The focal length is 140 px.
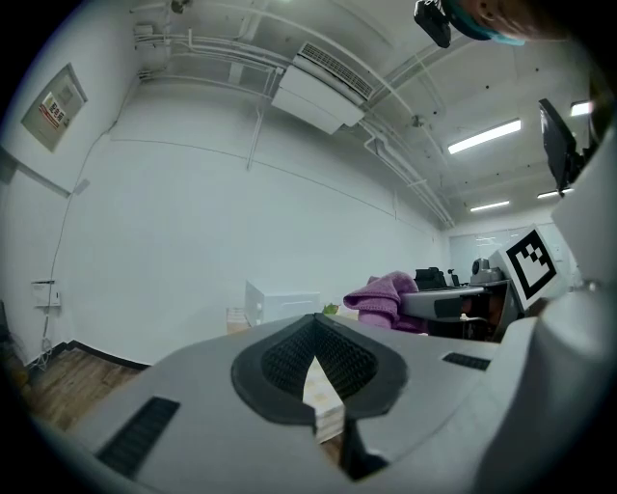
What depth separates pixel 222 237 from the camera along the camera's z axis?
1135mm

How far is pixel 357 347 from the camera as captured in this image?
0.06 m

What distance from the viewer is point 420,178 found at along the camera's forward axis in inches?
86.40

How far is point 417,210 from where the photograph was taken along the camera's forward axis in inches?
128.36

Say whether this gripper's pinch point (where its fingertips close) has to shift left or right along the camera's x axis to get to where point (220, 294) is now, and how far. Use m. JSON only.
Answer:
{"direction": "left", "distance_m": 0.766}

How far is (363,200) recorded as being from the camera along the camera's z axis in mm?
2095

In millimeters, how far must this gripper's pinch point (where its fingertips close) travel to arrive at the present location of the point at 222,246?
1270

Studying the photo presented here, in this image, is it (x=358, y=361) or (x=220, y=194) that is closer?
(x=358, y=361)

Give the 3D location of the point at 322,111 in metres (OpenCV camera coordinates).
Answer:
(0.141, -1.524, 1.325)

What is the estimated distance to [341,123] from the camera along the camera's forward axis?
147.4cm

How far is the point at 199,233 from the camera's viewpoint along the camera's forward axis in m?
1.04

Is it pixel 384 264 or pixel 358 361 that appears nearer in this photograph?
pixel 358 361

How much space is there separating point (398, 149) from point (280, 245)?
255.1 centimetres

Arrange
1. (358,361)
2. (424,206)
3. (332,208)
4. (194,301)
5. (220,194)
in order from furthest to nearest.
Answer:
(424,206), (332,208), (220,194), (194,301), (358,361)

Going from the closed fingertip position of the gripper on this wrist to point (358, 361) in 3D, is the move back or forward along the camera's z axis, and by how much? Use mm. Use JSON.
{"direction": "back", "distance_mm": 49}

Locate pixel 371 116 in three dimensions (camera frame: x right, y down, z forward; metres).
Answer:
(0.828, -1.725, 1.499)

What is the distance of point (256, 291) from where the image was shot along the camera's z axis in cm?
67.0

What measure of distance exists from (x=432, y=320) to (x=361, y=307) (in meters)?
0.09

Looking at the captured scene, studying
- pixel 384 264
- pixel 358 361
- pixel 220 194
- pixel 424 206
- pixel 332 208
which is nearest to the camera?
pixel 358 361

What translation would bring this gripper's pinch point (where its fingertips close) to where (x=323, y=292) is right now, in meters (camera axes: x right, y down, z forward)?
(0.141, 0.494, 1.468)

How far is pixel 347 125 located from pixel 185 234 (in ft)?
7.02

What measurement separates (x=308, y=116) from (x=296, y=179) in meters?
0.83

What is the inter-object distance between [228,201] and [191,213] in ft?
1.10

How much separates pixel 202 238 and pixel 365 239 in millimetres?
1954

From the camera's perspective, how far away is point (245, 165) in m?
1.27

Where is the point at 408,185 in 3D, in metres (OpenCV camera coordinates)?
(1.904, -1.134, 2.405)

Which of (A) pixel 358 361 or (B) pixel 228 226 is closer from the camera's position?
(A) pixel 358 361
